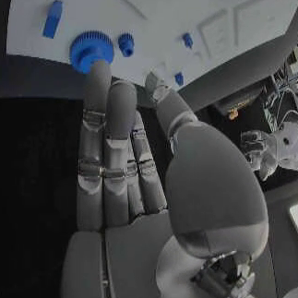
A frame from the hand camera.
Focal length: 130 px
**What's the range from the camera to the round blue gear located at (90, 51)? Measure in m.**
0.127

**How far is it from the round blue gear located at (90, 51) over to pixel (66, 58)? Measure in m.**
0.045

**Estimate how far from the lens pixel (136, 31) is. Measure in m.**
0.138

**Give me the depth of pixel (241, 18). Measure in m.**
0.123

